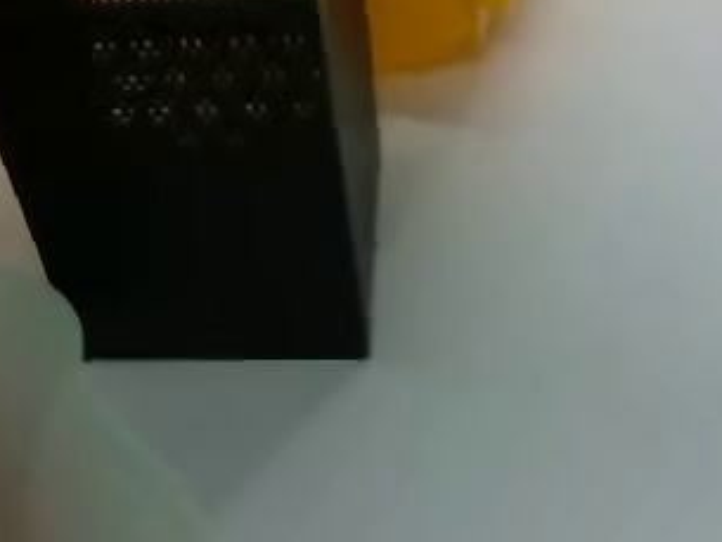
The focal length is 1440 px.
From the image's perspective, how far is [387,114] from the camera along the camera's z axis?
1.294 feet

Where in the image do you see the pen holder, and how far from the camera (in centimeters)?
(200,93), 27.8 centimeters

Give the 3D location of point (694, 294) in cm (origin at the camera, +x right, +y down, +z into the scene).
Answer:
(7.7, 0.6, 34.4)

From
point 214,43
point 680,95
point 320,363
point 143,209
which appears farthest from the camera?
point 680,95

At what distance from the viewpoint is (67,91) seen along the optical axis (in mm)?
277

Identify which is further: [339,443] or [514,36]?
[514,36]

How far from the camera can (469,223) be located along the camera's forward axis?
1.198 feet

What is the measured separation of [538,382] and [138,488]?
0.365 feet

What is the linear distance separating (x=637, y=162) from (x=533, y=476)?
0.324ft

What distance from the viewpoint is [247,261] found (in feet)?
1.038

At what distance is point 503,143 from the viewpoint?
383mm

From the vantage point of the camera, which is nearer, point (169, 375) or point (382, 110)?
point (169, 375)

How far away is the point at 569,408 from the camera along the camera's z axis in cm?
32.6

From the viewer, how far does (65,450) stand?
0.275 metres

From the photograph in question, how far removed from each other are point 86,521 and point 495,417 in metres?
0.101

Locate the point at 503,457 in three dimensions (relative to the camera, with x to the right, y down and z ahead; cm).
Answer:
(3.1, 4.1, 31.8)

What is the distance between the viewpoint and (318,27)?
0.866 feet

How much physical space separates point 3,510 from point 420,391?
0.320 feet
